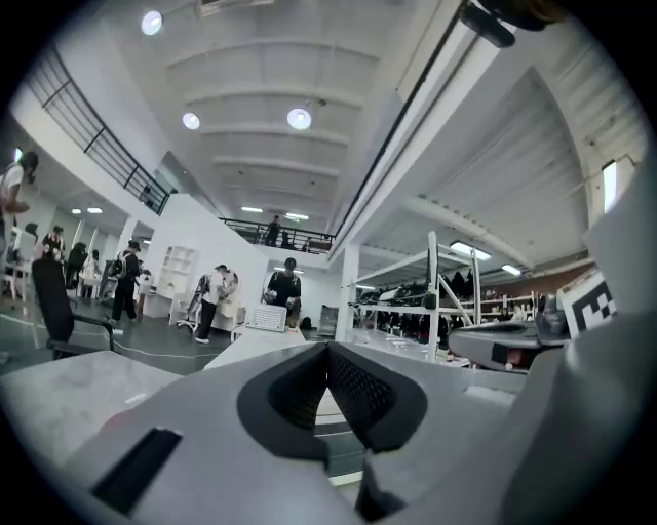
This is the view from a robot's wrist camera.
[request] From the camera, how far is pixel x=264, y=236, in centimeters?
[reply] 529.4cm
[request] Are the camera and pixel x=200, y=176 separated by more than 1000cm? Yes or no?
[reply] no
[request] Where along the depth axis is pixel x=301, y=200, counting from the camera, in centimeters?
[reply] 666.3cm
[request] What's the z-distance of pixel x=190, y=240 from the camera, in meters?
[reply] 3.192m
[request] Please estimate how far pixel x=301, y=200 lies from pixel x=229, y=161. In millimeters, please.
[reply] 3373mm
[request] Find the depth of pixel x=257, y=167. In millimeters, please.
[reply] 5063mm
